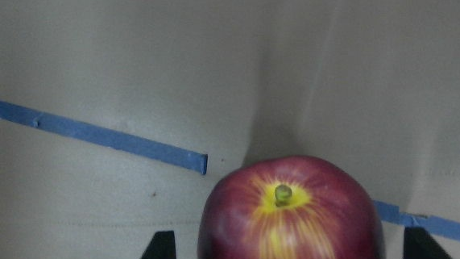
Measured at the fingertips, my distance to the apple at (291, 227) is 35 mm.
